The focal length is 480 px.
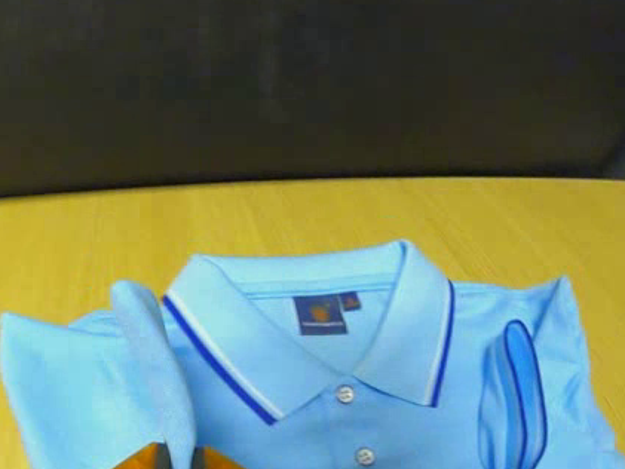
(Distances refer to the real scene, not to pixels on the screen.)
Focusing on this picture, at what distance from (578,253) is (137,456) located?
1.144 ft

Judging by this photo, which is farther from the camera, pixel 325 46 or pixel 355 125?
pixel 355 125

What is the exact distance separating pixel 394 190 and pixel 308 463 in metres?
0.25

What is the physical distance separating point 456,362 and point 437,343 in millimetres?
16

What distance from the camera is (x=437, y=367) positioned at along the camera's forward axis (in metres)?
0.23

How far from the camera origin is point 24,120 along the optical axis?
252 mm

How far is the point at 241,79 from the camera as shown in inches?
11.27

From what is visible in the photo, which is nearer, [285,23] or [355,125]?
[285,23]

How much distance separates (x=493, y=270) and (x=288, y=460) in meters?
0.20

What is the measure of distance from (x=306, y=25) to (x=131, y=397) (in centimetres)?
25.5

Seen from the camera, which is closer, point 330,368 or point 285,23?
point 330,368

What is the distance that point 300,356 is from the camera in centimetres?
21.2

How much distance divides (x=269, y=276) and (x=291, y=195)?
0.10 metres

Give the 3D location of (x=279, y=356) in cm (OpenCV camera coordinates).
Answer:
(-1.3, 6.3, 21.0)

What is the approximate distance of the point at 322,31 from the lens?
278mm

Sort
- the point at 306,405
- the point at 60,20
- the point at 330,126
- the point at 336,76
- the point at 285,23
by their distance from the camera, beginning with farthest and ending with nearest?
the point at 330,126, the point at 336,76, the point at 285,23, the point at 60,20, the point at 306,405

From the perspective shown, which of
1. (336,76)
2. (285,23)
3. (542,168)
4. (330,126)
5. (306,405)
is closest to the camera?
(306,405)

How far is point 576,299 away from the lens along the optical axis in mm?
293

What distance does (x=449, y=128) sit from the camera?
1.163 ft

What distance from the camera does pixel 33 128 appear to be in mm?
259

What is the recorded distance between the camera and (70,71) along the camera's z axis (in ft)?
0.80

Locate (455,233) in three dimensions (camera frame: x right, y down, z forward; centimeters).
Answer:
(10.3, -0.2, 33.1)

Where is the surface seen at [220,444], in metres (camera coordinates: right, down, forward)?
(-0.034, 0.098, 0.175)
